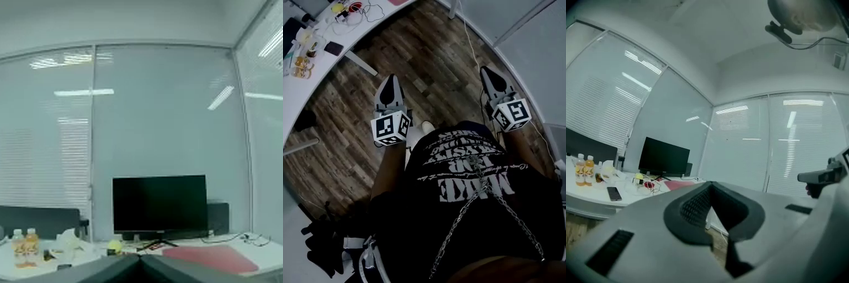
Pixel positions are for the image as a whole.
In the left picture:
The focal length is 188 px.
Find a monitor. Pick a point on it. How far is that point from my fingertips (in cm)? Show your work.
Where the fingertips would meet: pixel (126, 253), depth ≈ 10.7 cm
Monitor: pixel (159, 203), depth ≈ 120.3 cm
Forward = object depth − fingertip depth = 120.3 − 10.7 = 109.6 cm
Right of the fingertips ≈ 14.9 cm
Down from the fingertips ≈ 20.1 cm
Straight-line distance = √(forward² + right² + down²) = √(109.6² + 14.9² + 20.1²) = 112.4 cm
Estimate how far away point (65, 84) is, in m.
1.465
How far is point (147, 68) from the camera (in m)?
1.486
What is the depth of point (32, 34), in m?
1.520
